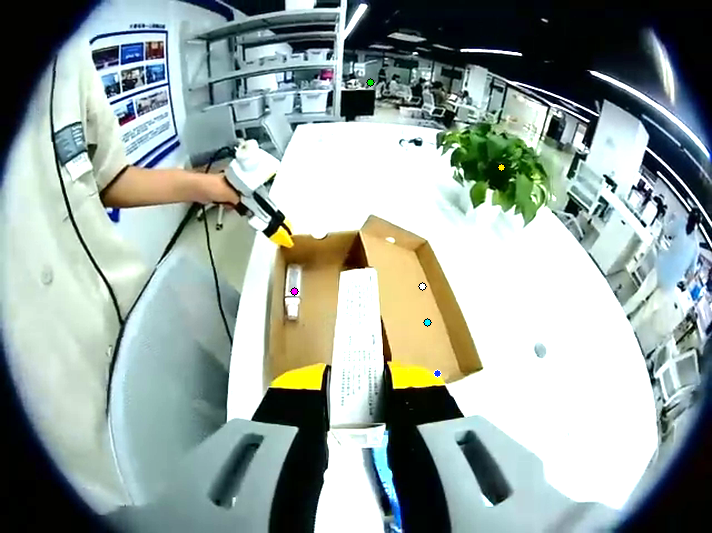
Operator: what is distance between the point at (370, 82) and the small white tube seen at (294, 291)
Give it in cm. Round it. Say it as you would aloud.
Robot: six hundred seventy-one centimetres
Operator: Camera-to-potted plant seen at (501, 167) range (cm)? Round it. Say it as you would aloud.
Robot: forty-eight centimetres
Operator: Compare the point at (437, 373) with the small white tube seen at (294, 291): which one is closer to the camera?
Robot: the point at (437, 373)
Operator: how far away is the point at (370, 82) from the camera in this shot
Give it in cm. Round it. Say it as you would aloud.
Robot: four hundred ninety-six centimetres
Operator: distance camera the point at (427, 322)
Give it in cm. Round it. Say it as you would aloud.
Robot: thirty-seven centimetres
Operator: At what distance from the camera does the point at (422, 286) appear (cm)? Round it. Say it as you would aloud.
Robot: forty-four centimetres
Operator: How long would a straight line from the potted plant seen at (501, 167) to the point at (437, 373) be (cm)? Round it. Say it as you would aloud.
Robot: fifty centimetres
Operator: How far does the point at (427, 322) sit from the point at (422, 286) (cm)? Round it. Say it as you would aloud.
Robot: eight centimetres
